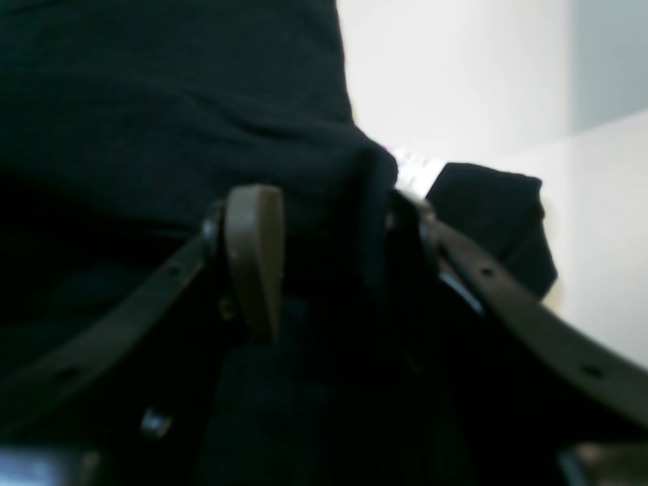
- camera depth of the small white tag at pixel column 416, row 172 (m): 0.154
- camera depth of the spot at column 487, row 235 (m): 0.138
- camera depth of the spot at column 522, row 43 (m): 0.189
